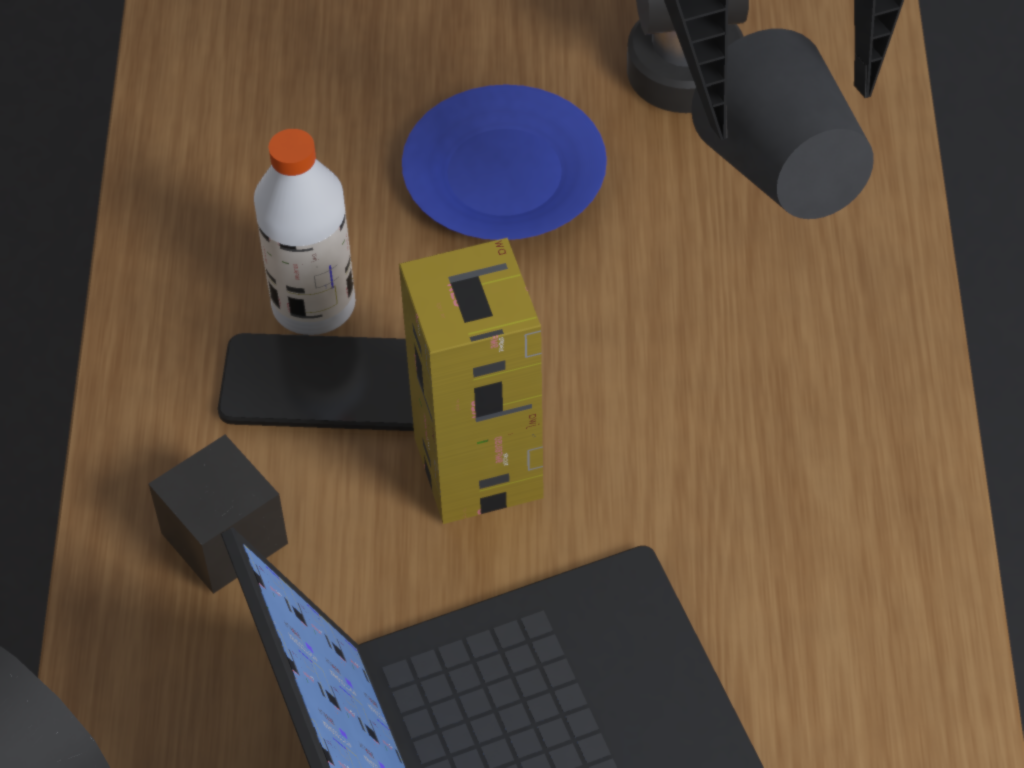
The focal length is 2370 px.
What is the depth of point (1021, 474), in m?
2.464
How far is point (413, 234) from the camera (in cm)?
173.1
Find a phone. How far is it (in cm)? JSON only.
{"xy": [316, 382], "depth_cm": 164.5}
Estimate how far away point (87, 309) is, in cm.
169.6
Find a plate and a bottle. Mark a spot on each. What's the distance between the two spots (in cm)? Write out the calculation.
Plate: at (504, 162), depth ≈ 176.4 cm
Bottle: at (304, 238), depth ≈ 159.2 cm
Difference in the image plane ≈ 15.0 cm
Depth difference = 176.4 - 159.2 = 17.2 cm
Distance = √(difference in the image plane² + depth difference²) = √(15.0² + 17.2²) = 22.8 cm
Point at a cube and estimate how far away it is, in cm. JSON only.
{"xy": [216, 506], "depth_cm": 152.4}
